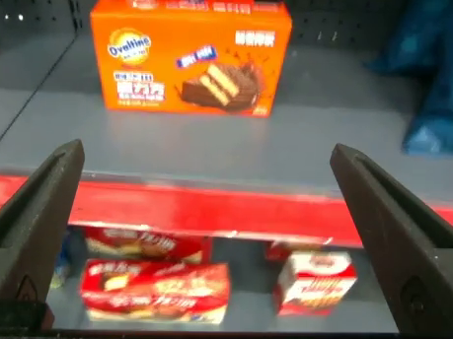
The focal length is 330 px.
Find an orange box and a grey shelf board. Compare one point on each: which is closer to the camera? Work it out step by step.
Orange box: at (191, 56), depth: about 31.1 cm
Grey shelf board: at (344, 105), depth: about 37.7 cm
Depths: 31.1 < 37.7
Closer: orange box
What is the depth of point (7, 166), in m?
0.283
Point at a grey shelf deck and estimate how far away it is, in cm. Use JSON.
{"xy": [360, 315], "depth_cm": 58.2}
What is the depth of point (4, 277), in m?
0.067
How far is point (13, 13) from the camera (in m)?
0.473
